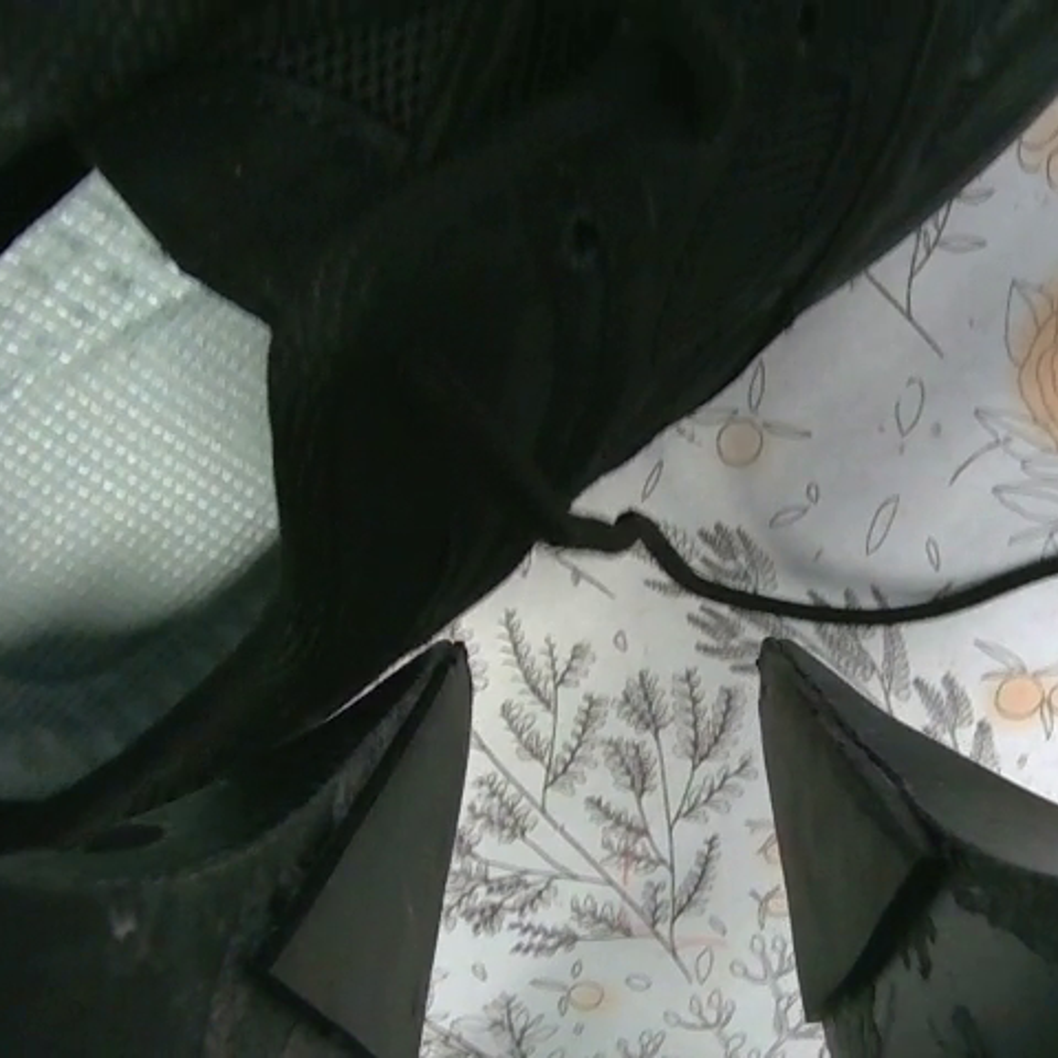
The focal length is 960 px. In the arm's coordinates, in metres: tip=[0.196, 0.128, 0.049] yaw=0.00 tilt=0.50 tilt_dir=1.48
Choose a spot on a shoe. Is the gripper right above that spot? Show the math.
Shoe: pixel (527, 199)
Spot straight below the gripper: (604, 556)
Error right in the picture ≈ -0.008 m
Error up in the picture ≈ 0.070 m
Picture right, in the arm's axes = (cos(yaw), sin(yaw)) = (cos(0.00), sin(0.00)) = (1.000, 0.000)
Picture up, in the arm's axes = (-sin(yaw), cos(yaw)) = (0.000, 1.000)
Move = error right × picture right + error up × picture up = -0.008 × (1.000, 0.000) + 0.070 × (0.000, 1.000) = (-0.008, 0.070) m
New position = tip + move = (0.196, 0.128) + (-0.008, 0.070) = (0.188, 0.198) m
Length of the move = √((-0.008)² + 0.070²) = 0.070 m
Lined up (within 0.02 m)? 0.070 ≥ 0.02, so no
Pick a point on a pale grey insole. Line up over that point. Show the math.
Pale grey insole: pixel (7, 567)
Spot straight below the gripper: (604, 556)
Error right in the picture ≈ -0.086 m
Error up in the picture ≈ 0.020 m
Picture right, in the arm's axes = (cos(yaw), sin(yaw)) = (cos(0.00), sin(0.00)) = (1.000, 0.000)
Picture up, in the arm's axes = (-sin(yaw), cos(yaw)) = (0.000, 1.000)
Move = error right × picture right + error up × picture up = -0.086 × (1.000, 0.000) + 0.020 × (0.000, 1.000) = (-0.086, 0.020) m
New position = tip + move = (0.196, 0.128) + (-0.086, 0.020) = (0.110, 0.148) m
Length of the move = √((-0.086)² + 0.020²) = 0.088 m
Lined up before moving (within 0.02 m)? 0.088 ≥ 0.02, so no
